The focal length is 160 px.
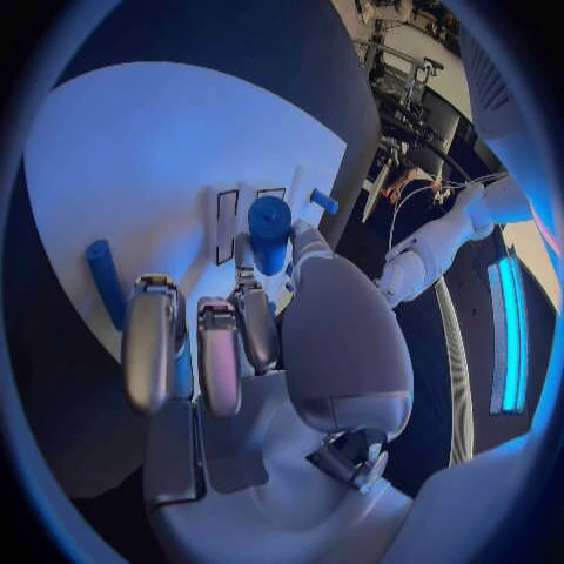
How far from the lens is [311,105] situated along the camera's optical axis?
13.5 centimetres

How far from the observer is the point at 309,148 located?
0.173 m

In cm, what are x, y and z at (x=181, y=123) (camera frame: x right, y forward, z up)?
(-5.7, 6.5, 7.3)

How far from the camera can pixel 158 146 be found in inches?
2.42

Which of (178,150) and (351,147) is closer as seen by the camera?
(178,150)

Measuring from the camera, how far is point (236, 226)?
0.430 feet

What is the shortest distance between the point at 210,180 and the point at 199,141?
2.5cm

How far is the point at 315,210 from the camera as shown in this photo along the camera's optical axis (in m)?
0.285

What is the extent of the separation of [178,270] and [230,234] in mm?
52

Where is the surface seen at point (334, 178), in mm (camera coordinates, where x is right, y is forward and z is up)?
(111, 281, 163)

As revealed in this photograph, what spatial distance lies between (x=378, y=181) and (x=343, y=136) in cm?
143.6

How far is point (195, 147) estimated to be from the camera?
80 mm

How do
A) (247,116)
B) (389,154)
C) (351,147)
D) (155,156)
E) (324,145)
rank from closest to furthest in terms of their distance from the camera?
(155,156)
(247,116)
(324,145)
(351,147)
(389,154)

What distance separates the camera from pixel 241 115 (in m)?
0.091

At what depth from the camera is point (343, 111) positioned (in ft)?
0.606

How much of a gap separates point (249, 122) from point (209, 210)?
0.065 meters

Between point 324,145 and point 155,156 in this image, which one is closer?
point 155,156

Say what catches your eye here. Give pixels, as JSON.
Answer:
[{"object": "short blue cylinder", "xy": [269, 229]}, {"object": "blue peg", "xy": [102, 280]}]
